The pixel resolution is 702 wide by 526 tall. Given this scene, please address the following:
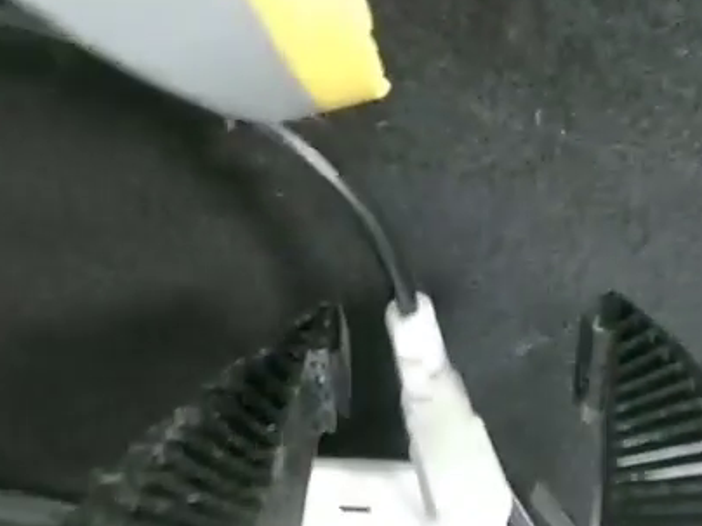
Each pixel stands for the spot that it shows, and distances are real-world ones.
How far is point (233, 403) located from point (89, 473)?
67 millimetres

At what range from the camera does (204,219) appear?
0.141 metres

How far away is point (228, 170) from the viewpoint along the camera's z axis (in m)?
0.138

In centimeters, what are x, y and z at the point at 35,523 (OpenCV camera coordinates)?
(-6.1, 5.1, 16.4)

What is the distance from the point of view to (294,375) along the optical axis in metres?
0.115

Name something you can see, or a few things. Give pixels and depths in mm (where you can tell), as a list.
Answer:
- white two-prong plug (426, 377): 136 mm
- thin black cord (374, 231)

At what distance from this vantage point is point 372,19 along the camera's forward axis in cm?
13.1

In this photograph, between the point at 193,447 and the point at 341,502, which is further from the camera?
the point at 341,502

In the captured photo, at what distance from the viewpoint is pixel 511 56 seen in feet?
0.449

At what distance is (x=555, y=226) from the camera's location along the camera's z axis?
153 millimetres

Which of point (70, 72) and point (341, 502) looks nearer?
point (70, 72)

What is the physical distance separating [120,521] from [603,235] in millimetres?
106

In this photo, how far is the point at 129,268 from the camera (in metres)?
0.143

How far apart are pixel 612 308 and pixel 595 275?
0.040 m

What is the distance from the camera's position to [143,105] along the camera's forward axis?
0.132m

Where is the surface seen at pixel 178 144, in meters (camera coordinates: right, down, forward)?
(-0.029, -0.020, 0.135)

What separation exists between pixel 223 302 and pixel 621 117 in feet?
0.271

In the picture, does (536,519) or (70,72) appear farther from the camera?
(536,519)
